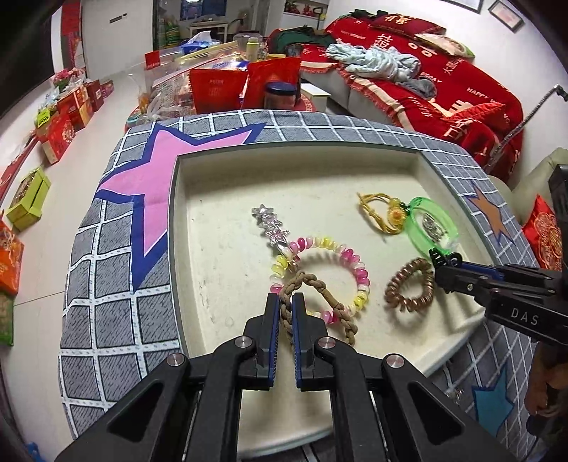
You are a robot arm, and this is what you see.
State how much farther from the camera the spot at pixel (278, 70) is than the spot at pixel (434, 222). Answer: Roughly 317mm
Work out how far the spot at pixel (138, 339) is from the spot at pixel (427, 113). Answer: Roughly 1320mm
checking depth order, the spot at pixel (315, 174) or the spot at pixel (427, 113) nearer the camera? Answer: The spot at pixel (315, 174)
Give me the range from the camera to the spot at pixel (209, 123). Answer: Roughly 252mm
Work out which of the spot at pixel (138, 339) and the spot at pixel (325, 238) is closer to the camera. Answer: The spot at pixel (138, 339)
